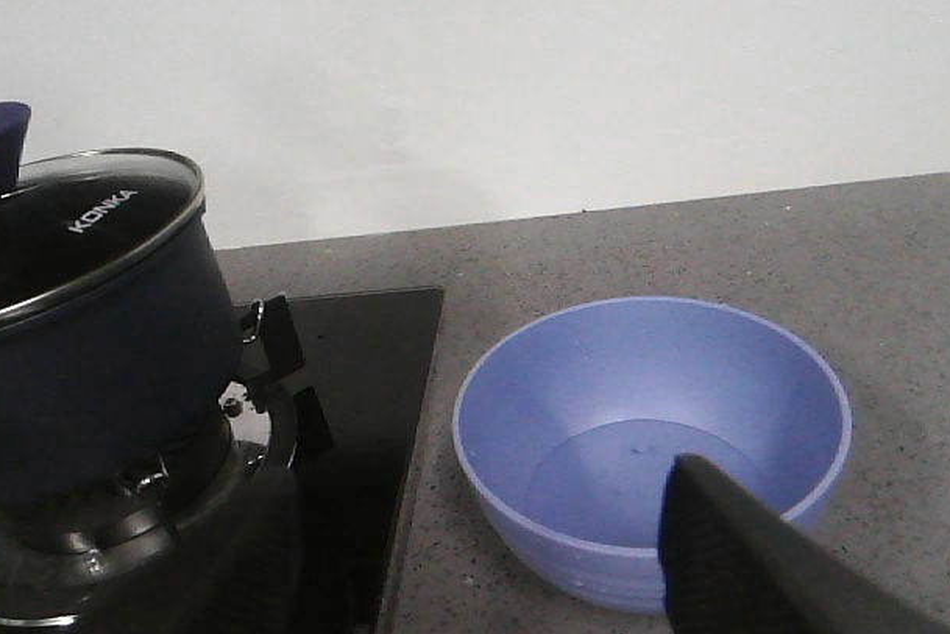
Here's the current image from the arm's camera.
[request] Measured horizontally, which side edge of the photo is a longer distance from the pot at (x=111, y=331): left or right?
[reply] right
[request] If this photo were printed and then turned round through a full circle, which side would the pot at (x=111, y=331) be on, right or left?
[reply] left
